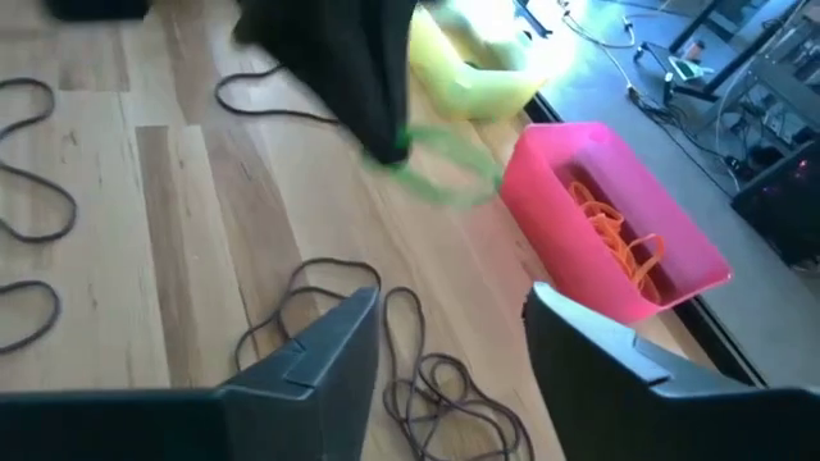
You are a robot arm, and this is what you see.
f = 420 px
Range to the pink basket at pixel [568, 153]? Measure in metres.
0.428 metres.
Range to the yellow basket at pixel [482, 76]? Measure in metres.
0.402 metres.
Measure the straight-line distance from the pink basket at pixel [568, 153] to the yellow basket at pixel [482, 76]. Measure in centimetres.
11.9 centimetres.
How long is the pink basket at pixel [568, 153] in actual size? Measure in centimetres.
20.5 centimetres.
